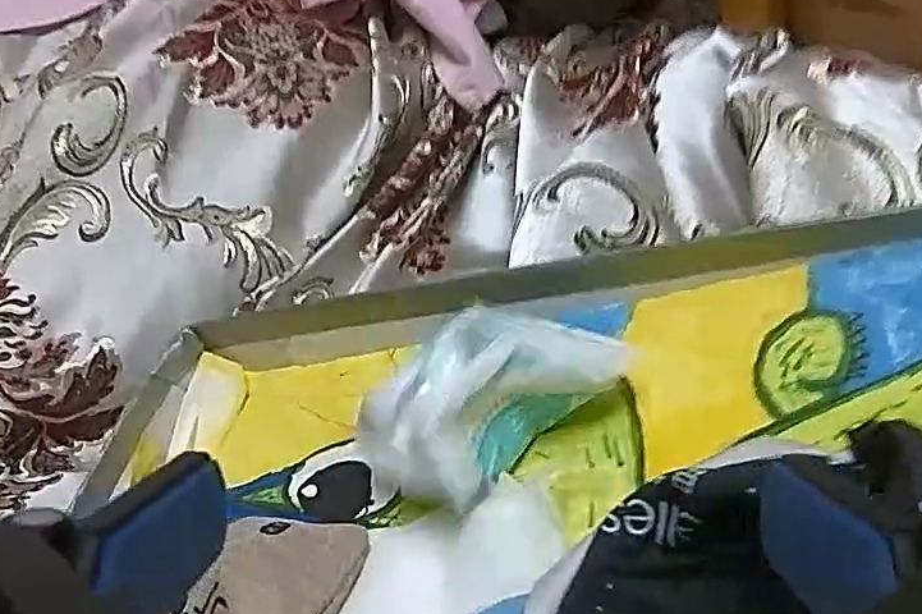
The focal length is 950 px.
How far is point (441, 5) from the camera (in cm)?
63.3
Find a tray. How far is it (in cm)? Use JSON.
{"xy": [613, 265], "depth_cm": 36.1}
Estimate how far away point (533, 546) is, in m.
0.271
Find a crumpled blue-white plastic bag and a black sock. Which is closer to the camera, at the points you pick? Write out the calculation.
Crumpled blue-white plastic bag: pixel (472, 412), depth ≈ 32.4 cm
Black sock: pixel (664, 578), depth ≈ 18.8 cm
Depths: 18.8 < 32.4
Closer: black sock
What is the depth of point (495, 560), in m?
0.275
